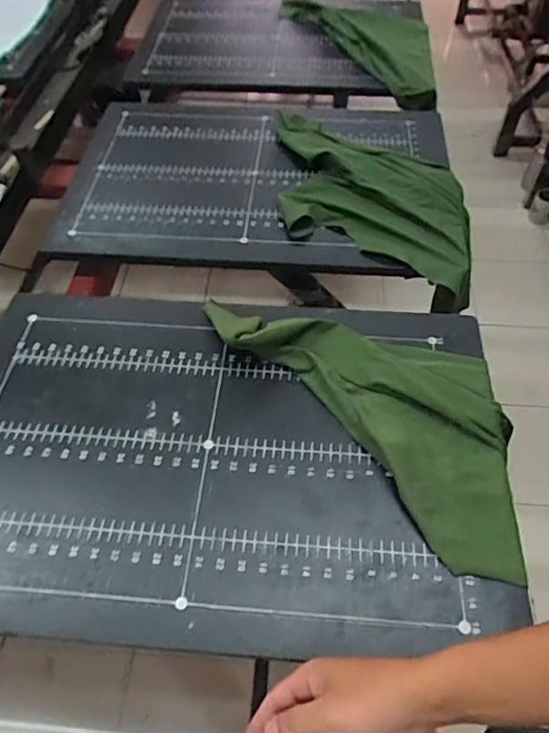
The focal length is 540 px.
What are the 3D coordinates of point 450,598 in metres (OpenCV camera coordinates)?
(0.157, 0.207, 0.481)

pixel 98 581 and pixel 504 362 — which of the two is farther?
pixel 504 362

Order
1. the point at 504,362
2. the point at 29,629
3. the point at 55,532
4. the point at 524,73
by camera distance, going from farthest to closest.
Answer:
the point at 524,73
the point at 504,362
the point at 55,532
the point at 29,629

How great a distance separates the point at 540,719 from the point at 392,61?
1.01 metres

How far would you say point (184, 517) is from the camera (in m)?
0.53

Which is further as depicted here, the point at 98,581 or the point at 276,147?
the point at 276,147

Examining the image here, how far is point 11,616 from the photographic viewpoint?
18.67 inches

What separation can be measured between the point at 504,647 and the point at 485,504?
148 millimetres

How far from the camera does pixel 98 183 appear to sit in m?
0.82

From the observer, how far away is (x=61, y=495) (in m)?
0.54

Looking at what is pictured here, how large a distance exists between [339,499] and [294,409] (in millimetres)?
114

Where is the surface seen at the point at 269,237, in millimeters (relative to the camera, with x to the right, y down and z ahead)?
(-7, -180, 752)

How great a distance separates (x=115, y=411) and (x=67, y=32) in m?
0.82

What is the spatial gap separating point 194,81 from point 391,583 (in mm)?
956

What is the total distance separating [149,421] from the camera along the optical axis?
0.59m

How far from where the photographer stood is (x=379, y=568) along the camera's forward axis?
1.627ft

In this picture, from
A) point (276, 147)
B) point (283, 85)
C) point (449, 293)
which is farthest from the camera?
point (283, 85)

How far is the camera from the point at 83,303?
68.0 cm

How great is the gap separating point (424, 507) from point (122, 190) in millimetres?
616

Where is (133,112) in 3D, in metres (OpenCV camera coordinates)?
(-0.244, -0.438, 0.929)

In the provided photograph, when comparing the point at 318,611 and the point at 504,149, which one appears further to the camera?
the point at 504,149

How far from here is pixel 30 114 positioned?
90.5 centimetres

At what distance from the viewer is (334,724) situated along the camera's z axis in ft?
1.25
